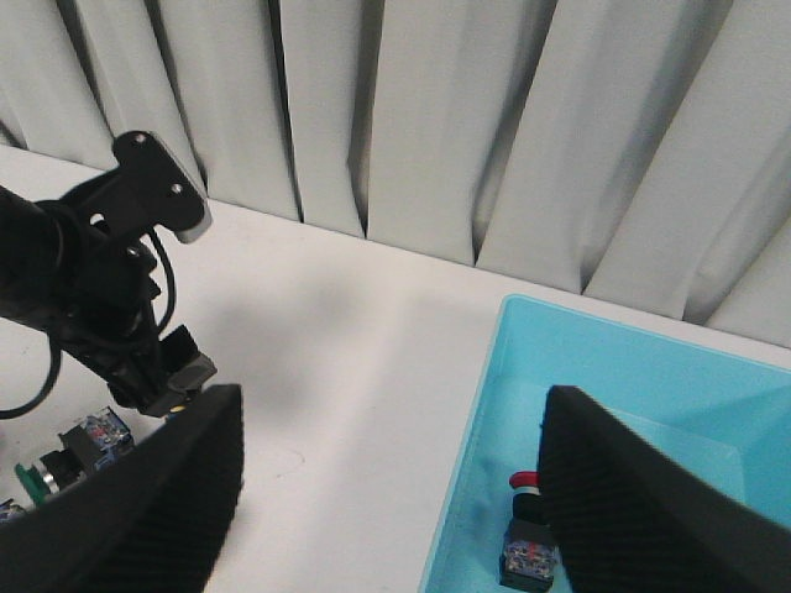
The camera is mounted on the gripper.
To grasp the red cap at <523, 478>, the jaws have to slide right.
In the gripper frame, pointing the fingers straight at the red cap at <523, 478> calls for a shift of 96 millimetres right and 227 millimetres down.
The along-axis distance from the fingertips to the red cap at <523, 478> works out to 276 millimetres.
